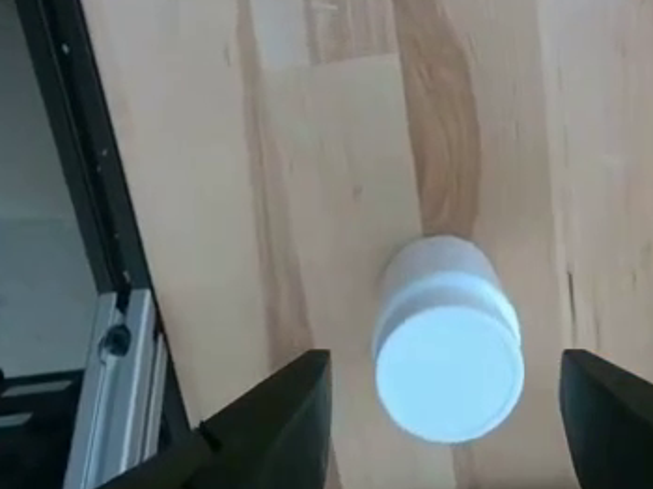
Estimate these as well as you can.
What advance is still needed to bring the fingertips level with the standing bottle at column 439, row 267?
0.063 metres
